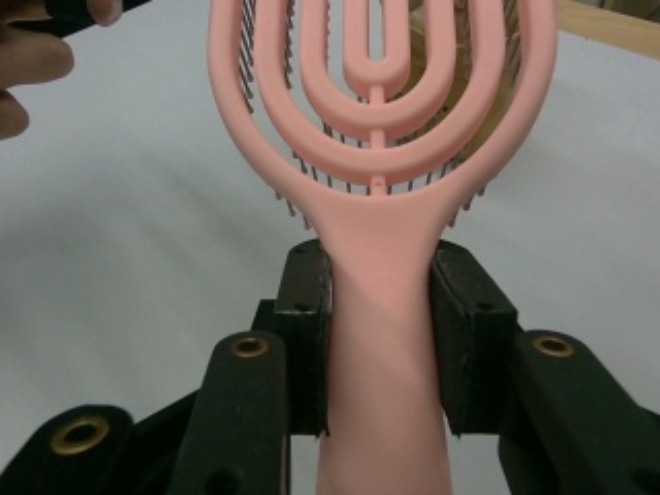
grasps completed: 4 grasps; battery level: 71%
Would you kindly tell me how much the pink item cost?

I'm afraid I can't tell its price from the photo.

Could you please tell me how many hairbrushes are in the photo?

There is one hairbrush in the photo.

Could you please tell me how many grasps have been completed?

4 grasps have been completed.

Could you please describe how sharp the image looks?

The image is somewhat soft and low in resolution, though the main shapes are still clear.

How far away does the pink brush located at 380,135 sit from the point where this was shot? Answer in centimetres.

9.5

